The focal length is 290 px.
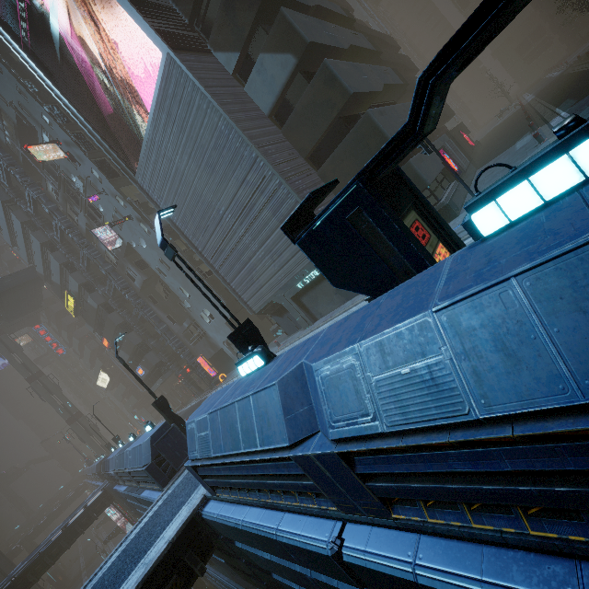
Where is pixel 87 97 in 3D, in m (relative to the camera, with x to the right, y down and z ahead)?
(-15.00, -14.33, 21.38)

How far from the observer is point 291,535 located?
4957 mm

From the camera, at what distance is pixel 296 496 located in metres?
5.04

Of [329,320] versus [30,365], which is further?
[30,365]

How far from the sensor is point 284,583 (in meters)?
6.91

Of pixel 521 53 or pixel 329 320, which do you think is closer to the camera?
pixel 329 320

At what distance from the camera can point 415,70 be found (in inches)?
1183

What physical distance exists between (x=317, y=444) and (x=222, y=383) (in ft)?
84.5

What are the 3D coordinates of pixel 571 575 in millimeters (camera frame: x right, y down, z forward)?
(2186, 2215, 2320)

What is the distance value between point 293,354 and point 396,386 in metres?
2.63

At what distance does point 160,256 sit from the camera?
2630cm

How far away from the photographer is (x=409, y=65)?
28938mm

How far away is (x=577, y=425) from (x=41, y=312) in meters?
74.3

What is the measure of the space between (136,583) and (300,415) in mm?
7158

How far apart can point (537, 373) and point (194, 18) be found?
22.0 metres

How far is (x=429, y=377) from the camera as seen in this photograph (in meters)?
2.63

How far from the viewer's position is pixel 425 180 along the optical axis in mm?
13828

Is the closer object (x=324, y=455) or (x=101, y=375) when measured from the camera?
(x=324, y=455)

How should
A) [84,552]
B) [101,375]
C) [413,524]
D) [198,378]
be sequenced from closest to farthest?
[413,524] → [198,378] → [101,375] → [84,552]

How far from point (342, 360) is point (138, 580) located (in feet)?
27.8

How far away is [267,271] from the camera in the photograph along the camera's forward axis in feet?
59.1

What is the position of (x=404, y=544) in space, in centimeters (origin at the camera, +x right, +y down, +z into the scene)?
(129, 294, 347)

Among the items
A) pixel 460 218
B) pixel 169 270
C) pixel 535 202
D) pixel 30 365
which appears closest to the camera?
pixel 535 202
